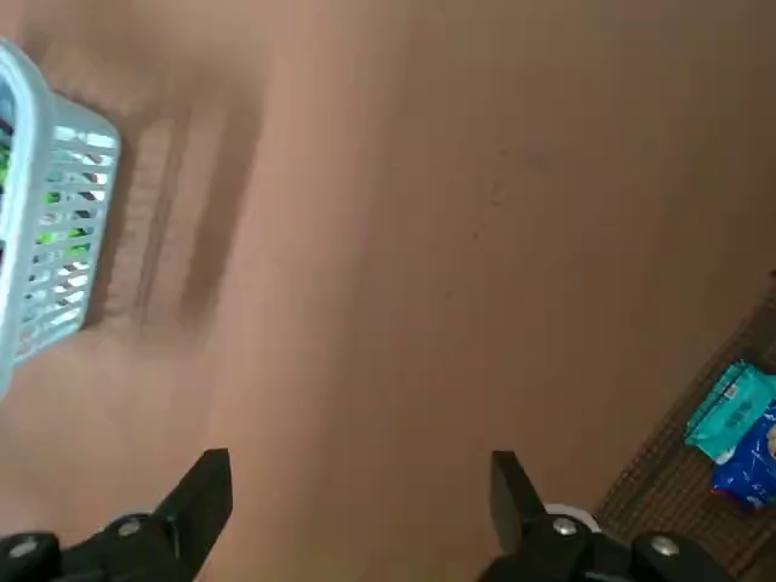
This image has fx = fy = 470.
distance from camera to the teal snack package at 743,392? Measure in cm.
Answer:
54.1
